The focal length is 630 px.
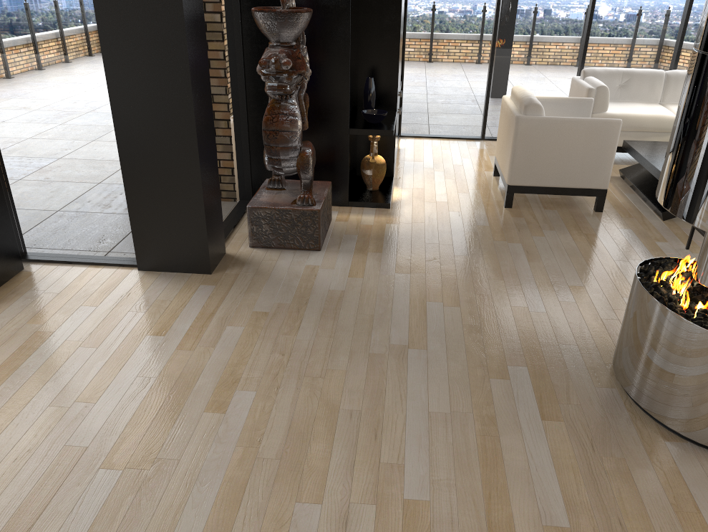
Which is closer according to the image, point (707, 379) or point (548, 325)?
point (707, 379)

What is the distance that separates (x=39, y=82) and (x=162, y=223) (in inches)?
40.9

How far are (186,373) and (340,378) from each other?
75 centimetres

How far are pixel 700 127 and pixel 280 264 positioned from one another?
262cm

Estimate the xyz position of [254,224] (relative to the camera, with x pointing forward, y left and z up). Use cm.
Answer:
(444, 69, 29)

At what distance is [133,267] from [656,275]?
311 centimetres

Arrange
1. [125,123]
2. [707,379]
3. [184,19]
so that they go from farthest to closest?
[125,123], [184,19], [707,379]

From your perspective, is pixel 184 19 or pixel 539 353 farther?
pixel 184 19

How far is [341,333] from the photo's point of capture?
3.44 m

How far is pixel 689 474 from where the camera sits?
2.46m

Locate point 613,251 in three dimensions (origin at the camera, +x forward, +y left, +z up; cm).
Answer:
(457, -186, 10)

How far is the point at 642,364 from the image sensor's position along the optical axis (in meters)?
2.79

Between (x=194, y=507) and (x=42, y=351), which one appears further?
(x=42, y=351)

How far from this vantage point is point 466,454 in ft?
8.34

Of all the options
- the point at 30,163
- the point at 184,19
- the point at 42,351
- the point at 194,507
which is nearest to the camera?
the point at 194,507

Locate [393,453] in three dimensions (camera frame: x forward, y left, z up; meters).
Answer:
(2.54, -0.16, -0.77)

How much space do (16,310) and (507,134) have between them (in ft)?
13.0

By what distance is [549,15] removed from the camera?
707cm

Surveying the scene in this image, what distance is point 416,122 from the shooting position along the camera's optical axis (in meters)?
7.65

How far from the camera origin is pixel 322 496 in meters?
2.32

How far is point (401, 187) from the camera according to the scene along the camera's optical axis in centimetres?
587

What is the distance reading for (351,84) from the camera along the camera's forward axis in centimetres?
507

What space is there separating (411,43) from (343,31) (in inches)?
106
